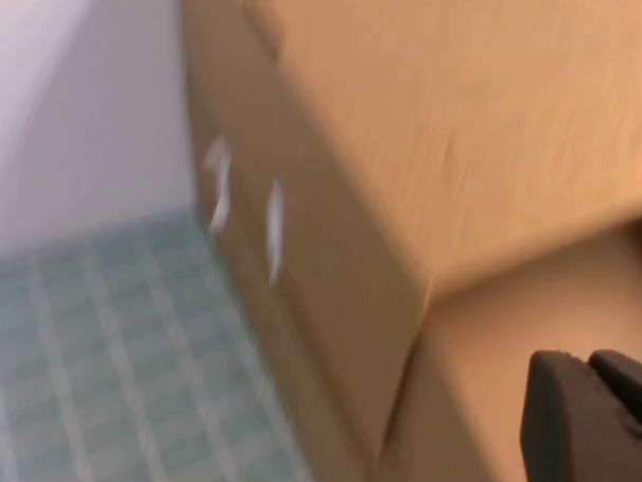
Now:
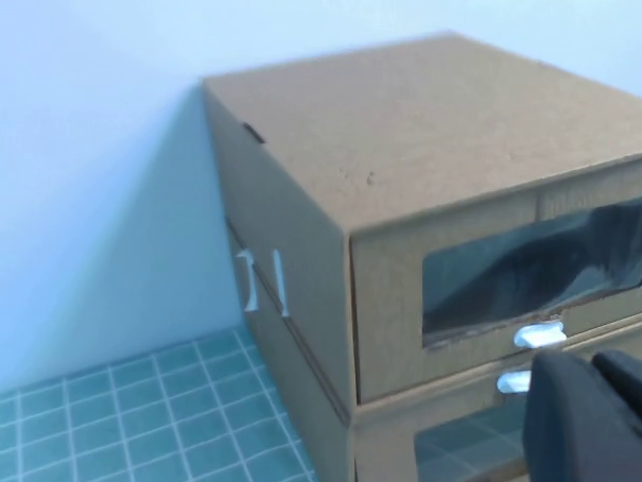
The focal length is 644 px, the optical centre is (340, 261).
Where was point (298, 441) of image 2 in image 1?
[272, 379]
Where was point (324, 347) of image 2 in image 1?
[340, 359]
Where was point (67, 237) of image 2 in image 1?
out of view
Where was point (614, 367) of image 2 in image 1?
on the gripper
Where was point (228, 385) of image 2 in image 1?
[184, 304]
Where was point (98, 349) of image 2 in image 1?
[15, 249]
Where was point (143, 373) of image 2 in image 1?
[76, 280]
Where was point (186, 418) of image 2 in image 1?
[136, 347]
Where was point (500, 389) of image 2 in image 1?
hidden
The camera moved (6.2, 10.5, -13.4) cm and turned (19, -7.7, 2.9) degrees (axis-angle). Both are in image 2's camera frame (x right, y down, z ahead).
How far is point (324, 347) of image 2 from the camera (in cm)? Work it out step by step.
Match in image 1: (340, 359)
Lens distortion: small
With the camera's turn undone = (340, 359) rotated by (-19, 7.7, -2.9) degrees = (445, 599)
Shift in y = 599 - 347 = 252 px
Pixels from centre = 599 - 261 = 338 px
Depth = (focal length × move down - pixels from centre × move ahead) / shift = (644 × 10.5 - 338 × (-13.4)) / 252 = (6762 - (-4529.2)) / 252 = 11291.2 / 252 = 44.8 cm
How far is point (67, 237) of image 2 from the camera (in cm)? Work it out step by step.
Match in image 1: out of view, so can't triangulate
Estimated depth ≈ 67.4 cm
